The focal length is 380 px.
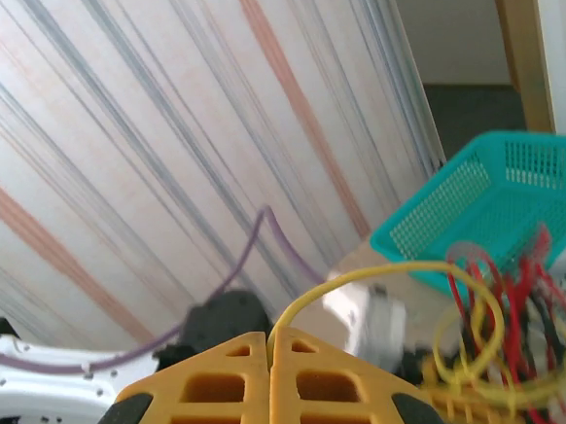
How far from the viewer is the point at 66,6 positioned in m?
0.55

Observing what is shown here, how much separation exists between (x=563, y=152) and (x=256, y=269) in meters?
0.60

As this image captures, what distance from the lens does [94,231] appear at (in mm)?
657

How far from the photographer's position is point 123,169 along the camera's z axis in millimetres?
650

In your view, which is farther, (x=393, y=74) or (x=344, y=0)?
(x=393, y=74)

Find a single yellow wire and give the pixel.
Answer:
(379, 268)

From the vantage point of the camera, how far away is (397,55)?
31.92 inches

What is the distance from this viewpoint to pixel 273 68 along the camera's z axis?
28.46 inches

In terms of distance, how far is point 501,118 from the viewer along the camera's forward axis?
2314 mm

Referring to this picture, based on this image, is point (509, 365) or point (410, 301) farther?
point (410, 301)

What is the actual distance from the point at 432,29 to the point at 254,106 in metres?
2.45

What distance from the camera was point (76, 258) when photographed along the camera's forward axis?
2.152 feet

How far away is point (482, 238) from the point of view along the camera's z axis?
2.293 feet

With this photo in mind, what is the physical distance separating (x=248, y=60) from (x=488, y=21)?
87.93 inches

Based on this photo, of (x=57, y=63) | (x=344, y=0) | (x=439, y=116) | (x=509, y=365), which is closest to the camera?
(x=509, y=365)

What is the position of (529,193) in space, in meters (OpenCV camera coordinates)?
(0.460, -0.036, 0.725)

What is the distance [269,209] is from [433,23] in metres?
2.45

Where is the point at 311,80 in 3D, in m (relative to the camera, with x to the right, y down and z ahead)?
(0.057, -0.263, 0.766)
